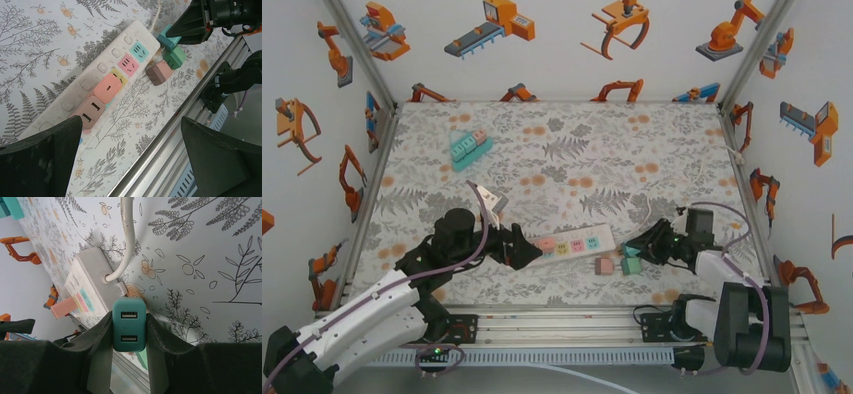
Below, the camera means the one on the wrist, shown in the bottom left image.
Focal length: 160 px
(1) How far is the teal two-port USB plug at (x=129, y=330) from the end effector fingertips?
Solution: ~2.9 cm
